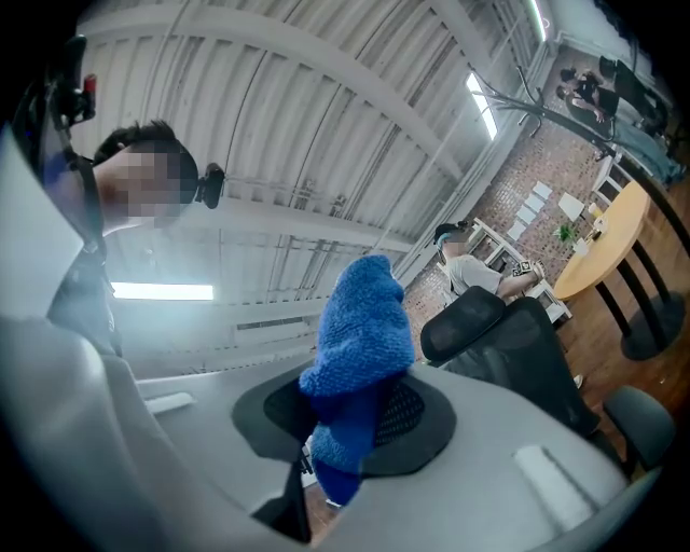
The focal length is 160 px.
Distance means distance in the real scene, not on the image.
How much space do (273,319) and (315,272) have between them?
109.3cm

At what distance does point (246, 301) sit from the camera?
7.925ft

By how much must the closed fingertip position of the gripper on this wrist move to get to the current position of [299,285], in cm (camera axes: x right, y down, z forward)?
(-82.9, 12.1, 262.5)

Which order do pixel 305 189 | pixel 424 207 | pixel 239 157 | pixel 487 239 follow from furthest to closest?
pixel 424 207, pixel 487 239, pixel 305 189, pixel 239 157

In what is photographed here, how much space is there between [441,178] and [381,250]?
1663 millimetres

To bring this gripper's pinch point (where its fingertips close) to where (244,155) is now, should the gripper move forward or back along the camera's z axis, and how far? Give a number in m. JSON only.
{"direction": "forward", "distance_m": 1.000}

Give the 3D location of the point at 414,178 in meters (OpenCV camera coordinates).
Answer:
(0.984, -1.429, 2.107)

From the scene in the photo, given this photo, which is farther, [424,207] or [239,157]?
[424,207]

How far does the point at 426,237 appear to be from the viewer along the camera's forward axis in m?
2.74

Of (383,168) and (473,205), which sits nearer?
(383,168)

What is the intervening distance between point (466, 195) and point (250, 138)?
314.7cm

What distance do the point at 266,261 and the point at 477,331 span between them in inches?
89.06

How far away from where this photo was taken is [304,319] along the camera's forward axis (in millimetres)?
3328

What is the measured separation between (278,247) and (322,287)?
130.2 cm

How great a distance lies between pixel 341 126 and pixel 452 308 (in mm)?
1785

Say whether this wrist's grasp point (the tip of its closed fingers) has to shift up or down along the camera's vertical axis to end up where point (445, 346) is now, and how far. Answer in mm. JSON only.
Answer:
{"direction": "down", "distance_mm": 217}

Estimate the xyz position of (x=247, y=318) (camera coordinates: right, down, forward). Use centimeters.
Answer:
(-162.9, 70.7, 236.0)

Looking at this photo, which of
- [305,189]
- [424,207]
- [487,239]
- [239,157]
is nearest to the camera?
[239,157]

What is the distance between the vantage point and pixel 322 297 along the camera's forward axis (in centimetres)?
335.2

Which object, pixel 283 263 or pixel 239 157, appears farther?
pixel 283 263

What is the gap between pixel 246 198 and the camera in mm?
1399

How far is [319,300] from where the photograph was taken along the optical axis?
130.41 inches

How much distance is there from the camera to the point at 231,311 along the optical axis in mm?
2280

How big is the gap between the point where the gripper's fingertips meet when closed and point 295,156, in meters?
1.76

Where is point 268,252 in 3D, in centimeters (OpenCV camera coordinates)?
(-102.5, -29.0, 199.0)

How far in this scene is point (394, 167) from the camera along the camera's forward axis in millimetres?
1856

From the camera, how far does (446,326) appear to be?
1.819 feet
